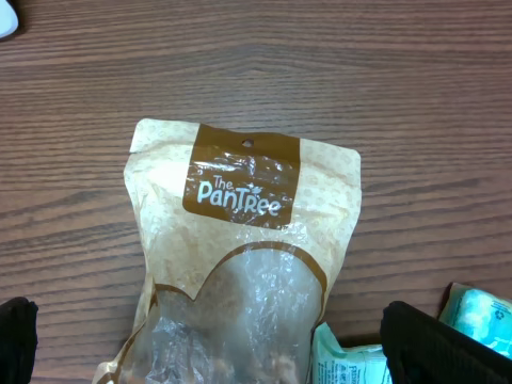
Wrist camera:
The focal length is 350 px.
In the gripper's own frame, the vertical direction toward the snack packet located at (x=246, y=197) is down.
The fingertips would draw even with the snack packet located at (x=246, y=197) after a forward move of 12.5 centimetres.
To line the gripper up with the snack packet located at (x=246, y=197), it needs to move 1.8 centimetres to the right.
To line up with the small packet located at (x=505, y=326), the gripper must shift right.
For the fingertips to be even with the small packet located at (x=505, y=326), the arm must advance 7.5 centimetres.
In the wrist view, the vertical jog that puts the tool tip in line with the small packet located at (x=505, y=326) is 8.1 centimetres down.
